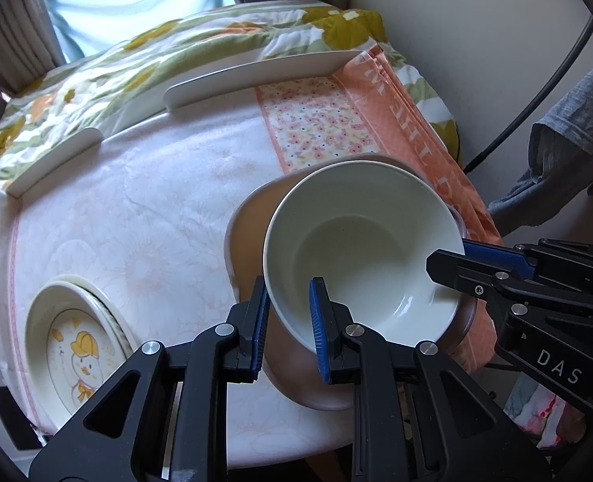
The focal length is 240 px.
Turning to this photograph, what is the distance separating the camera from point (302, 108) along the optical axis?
25.3 centimetres

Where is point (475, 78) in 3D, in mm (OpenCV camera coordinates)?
(532, -458, 444)

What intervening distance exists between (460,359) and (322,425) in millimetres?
137

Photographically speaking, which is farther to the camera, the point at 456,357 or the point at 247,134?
the point at 247,134

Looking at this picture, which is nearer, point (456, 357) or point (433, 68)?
point (456, 357)

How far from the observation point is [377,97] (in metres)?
0.24

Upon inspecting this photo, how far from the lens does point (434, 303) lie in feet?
0.41

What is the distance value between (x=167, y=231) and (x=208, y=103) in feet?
0.54

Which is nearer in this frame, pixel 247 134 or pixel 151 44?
pixel 247 134

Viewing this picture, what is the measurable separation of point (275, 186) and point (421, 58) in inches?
35.41

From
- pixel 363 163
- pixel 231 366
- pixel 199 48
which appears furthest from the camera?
pixel 199 48

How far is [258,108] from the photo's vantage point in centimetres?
25.1

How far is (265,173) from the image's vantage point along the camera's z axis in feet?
0.73

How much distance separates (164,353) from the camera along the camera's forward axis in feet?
0.22

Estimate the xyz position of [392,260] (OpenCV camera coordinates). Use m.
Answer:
(0.064, 0.013, 0.153)

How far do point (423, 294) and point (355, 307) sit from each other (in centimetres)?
4.5

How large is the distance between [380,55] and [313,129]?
135 millimetres

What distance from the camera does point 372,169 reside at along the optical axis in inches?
5.20

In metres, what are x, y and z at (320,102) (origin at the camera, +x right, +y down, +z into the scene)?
(0.029, -0.164, 0.257)

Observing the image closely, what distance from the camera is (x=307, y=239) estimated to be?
0.14m

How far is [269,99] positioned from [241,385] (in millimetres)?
299

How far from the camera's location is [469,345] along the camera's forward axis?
174mm

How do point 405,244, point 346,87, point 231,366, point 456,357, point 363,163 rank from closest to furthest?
1. point 231,366
2. point 363,163
3. point 405,244
4. point 456,357
5. point 346,87
